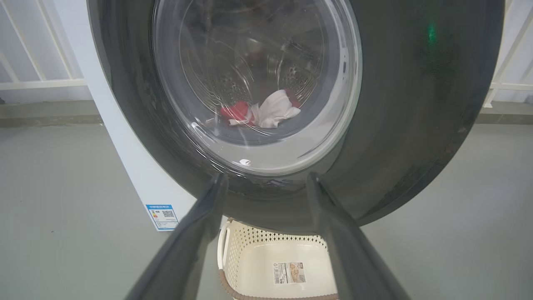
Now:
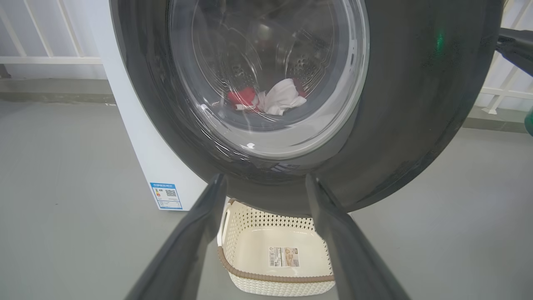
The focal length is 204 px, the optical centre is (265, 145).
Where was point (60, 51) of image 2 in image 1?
[52, 74]
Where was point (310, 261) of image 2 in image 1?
[317, 276]
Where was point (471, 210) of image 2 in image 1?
[477, 208]
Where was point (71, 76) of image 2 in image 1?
[64, 98]
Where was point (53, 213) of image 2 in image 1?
[49, 242]
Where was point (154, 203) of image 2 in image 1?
[151, 225]
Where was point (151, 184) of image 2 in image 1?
[147, 206]
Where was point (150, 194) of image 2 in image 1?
[146, 216]
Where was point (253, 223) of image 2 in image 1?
[255, 239]
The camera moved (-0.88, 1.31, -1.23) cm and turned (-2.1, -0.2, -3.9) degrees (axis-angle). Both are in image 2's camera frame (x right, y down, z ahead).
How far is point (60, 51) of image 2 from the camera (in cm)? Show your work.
In image 1: (52, 74)
Lens distortion: too large to triangulate
Depth by eye ~ 99.8 cm
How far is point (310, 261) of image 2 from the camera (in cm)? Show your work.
In image 1: (317, 276)
Lens distortion: small
Corrected for the turn = (317, 276) rotated by (2.1, 0.2, 3.9) degrees = (308, 269)
Parallax in y = 269 - 261 = 8 px, too small to triangulate
Depth by eye ~ 52.6 cm
